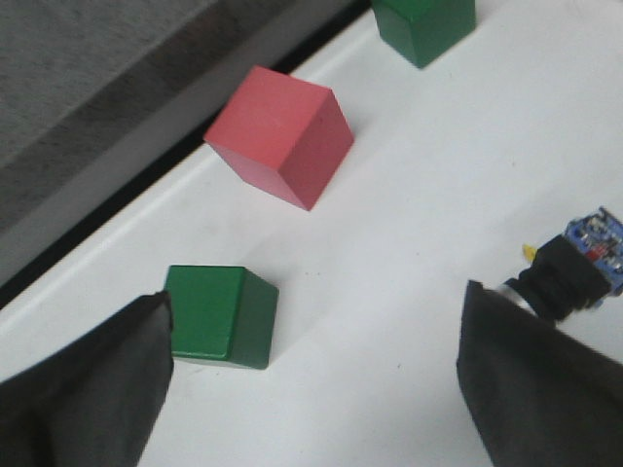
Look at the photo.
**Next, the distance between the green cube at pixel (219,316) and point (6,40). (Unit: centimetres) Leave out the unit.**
24.6

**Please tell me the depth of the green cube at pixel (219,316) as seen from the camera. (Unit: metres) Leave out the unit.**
0.242

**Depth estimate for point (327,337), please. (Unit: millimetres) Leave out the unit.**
269

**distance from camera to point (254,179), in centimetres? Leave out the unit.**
30.7

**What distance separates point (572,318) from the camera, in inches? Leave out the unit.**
9.2

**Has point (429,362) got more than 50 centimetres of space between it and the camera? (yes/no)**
no

